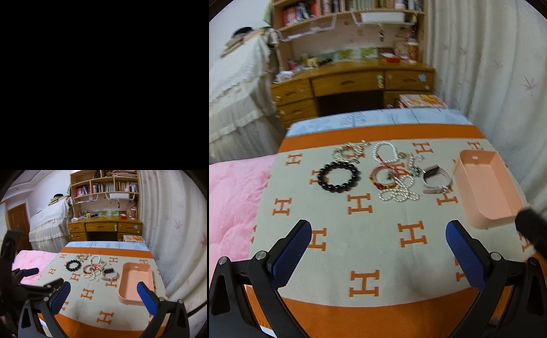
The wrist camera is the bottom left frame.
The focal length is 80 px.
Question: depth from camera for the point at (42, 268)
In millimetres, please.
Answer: 610 mm, roughly.

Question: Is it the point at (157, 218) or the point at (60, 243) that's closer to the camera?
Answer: the point at (157, 218)

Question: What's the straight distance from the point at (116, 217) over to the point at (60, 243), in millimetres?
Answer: Around 1120 mm, point to point.

